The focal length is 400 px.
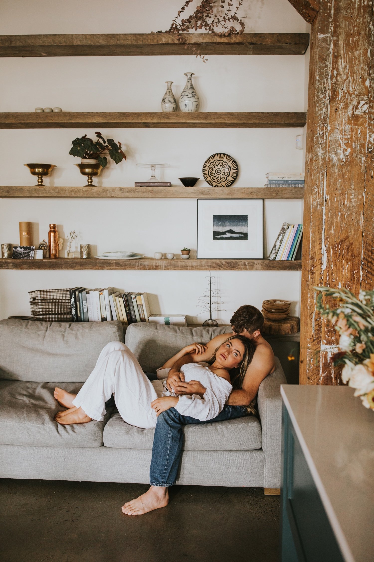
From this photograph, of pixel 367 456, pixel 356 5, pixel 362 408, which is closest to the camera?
pixel 367 456

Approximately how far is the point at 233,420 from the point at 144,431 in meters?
0.48

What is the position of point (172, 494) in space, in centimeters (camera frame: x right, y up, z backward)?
(-8, -115, -214)

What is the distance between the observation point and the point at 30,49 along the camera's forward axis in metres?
2.87

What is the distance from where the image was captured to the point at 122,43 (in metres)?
2.77

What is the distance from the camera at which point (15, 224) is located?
3227 millimetres

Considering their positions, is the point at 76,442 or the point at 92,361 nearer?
the point at 76,442

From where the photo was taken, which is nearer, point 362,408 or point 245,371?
point 362,408

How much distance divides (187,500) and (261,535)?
1.39 feet

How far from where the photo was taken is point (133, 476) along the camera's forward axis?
82.7 inches

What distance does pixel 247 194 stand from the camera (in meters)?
2.91

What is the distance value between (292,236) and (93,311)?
1581mm

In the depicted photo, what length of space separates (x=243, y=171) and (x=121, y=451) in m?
2.16

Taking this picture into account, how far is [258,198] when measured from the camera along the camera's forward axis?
2979 mm

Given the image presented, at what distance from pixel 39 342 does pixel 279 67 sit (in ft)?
8.71

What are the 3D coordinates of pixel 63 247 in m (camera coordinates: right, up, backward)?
(-1.00, 0.27, -3.23)

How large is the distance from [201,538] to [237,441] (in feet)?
1.55

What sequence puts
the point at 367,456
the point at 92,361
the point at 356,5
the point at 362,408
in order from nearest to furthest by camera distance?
the point at 367,456 < the point at 362,408 < the point at 356,5 < the point at 92,361

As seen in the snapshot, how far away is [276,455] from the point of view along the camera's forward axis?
2051mm

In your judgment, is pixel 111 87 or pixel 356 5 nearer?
pixel 356 5

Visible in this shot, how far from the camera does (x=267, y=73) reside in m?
3.00

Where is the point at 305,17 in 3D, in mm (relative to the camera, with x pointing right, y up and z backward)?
(526, 1166, -1762)

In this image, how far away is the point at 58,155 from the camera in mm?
3160
